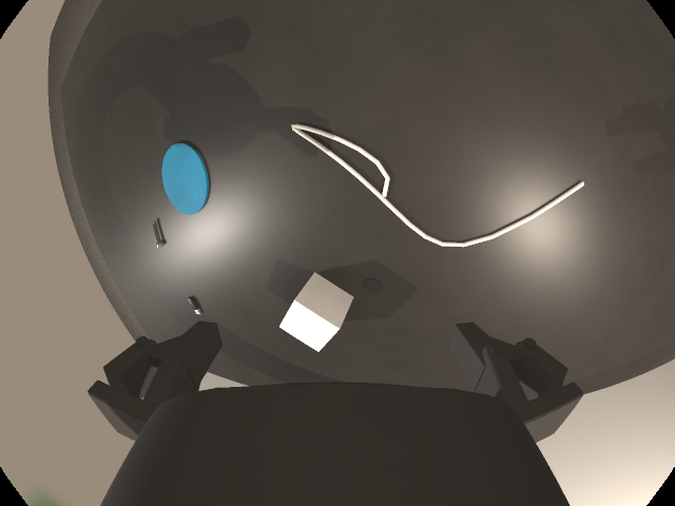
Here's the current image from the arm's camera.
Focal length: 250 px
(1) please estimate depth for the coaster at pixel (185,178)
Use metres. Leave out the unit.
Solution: 0.273
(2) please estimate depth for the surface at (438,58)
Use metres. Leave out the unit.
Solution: 0.144
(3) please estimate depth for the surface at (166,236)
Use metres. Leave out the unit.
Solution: 0.348
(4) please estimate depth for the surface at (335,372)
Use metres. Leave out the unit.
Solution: 0.361
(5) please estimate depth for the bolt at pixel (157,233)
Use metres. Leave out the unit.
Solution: 0.343
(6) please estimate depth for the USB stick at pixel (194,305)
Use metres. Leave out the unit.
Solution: 0.397
